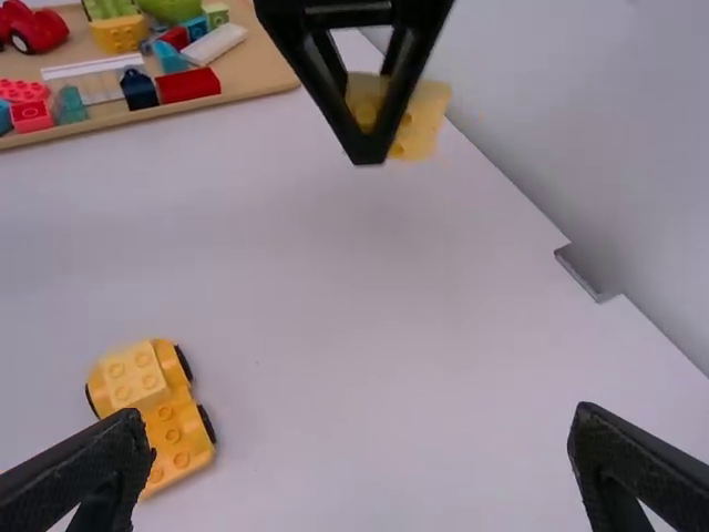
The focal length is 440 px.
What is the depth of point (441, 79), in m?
0.552
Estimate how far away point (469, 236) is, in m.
0.417
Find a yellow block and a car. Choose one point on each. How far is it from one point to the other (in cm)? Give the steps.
Yellow block: at (116, 36), depth: about 51.5 cm
Car: at (36, 32), depth: about 49.7 cm
Offset across the image: about 8.3 cm
Depth offset = 51.5 - 49.7 = 1.8 cm
Distance = sqrt(offset across the image^2 + depth offset^2) = sqrt(8.3^2 + 1.8^2) = 8.5 cm
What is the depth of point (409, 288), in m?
0.374
